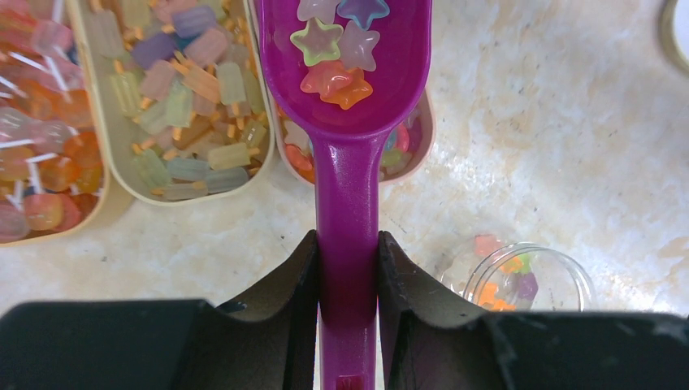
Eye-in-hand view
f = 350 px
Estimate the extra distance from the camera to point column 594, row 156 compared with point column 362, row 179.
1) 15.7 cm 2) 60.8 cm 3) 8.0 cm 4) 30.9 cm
1
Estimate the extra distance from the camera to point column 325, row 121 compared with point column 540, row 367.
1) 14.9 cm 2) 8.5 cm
2
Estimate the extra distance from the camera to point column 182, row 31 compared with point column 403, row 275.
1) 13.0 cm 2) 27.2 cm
1
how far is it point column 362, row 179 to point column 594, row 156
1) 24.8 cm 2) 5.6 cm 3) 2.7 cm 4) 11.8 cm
1
